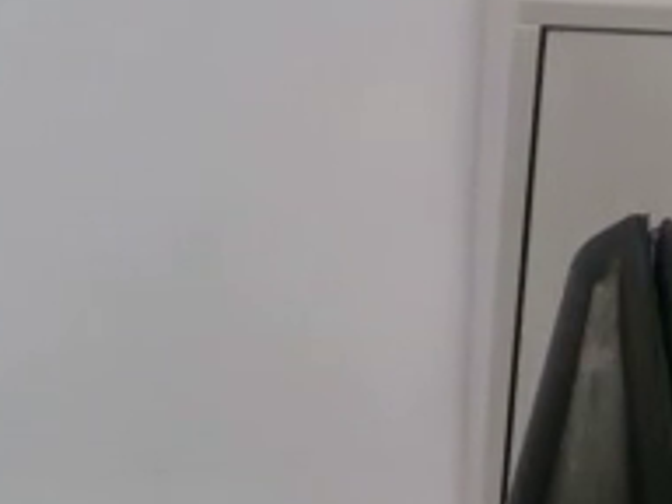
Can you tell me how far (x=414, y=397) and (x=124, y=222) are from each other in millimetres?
230

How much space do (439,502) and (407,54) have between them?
38.8cm

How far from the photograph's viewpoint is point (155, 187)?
0.715 meters

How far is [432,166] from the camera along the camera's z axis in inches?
27.05

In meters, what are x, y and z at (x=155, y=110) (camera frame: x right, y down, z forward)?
(-0.098, -0.080, 0.683)

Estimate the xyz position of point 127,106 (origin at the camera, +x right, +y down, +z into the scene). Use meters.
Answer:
(-0.113, -0.081, 0.683)

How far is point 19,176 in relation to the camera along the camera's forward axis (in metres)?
0.721

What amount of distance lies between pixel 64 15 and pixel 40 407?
1.009ft

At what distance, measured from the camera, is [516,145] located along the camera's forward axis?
37.0 cm

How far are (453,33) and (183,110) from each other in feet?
0.527

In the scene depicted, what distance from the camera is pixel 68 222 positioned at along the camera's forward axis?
2.421 feet

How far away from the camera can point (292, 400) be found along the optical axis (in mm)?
821

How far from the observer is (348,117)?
67.2cm

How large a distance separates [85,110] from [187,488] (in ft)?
1.077

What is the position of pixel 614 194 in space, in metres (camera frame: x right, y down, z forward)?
(0.095, -0.020, 0.382)

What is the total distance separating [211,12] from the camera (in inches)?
25.30

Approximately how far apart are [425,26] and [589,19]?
29.7 centimetres

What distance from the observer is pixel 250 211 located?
72.2 cm
